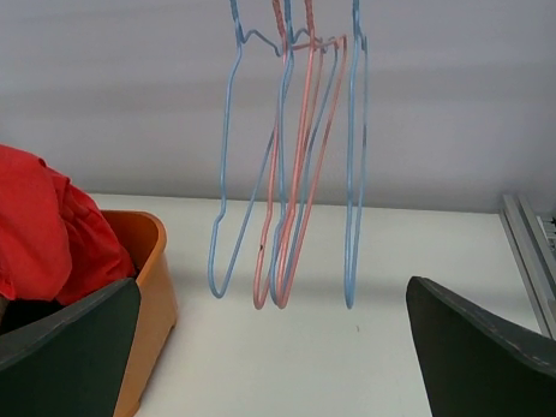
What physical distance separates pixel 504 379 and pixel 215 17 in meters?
0.770

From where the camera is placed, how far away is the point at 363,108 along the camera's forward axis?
792mm

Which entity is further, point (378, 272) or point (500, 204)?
point (500, 204)

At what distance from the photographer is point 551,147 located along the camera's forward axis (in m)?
0.775

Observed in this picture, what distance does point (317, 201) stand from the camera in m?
0.933

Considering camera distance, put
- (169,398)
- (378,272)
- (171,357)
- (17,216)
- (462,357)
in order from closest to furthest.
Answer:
(462,357) < (17,216) < (169,398) < (171,357) < (378,272)

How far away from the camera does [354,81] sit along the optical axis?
0.763 metres

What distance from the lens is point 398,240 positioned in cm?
80.8

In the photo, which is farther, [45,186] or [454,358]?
[45,186]

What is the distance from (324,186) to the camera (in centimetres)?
90.9

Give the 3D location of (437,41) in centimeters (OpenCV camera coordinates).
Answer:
(23.9, -24.9, 71.4)

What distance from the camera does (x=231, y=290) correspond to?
75.5 cm

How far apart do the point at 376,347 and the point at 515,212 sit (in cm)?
36.2

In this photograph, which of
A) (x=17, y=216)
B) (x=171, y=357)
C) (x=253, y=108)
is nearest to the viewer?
(x=17, y=216)

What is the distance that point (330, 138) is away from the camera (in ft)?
2.776

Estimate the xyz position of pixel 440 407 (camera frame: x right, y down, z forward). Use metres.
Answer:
(0.043, 0.053, 0.121)

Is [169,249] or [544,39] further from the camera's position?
[169,249]

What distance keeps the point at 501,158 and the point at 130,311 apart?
0.797 metres

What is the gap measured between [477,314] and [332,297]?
0.623 metres

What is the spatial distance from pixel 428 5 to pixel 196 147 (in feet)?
1.554

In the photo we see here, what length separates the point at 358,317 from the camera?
26.94 inches

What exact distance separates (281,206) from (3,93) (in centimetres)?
60.4

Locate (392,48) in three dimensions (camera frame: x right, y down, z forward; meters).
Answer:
(0.175, -0.245, 0.733)
